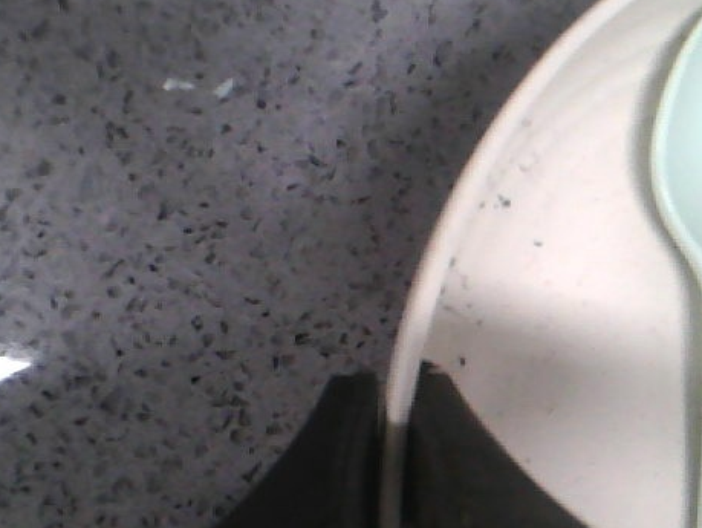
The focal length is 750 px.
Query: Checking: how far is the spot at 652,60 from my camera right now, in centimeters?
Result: 15.5 cm.
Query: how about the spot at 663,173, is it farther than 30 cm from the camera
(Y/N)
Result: N.
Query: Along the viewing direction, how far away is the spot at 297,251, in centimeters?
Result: 14.6 cm.
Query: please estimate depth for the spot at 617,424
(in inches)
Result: 6.4 in.
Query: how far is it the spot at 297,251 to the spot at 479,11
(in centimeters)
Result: 6.3 cm.
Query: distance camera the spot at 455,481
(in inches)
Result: 3.4 in.
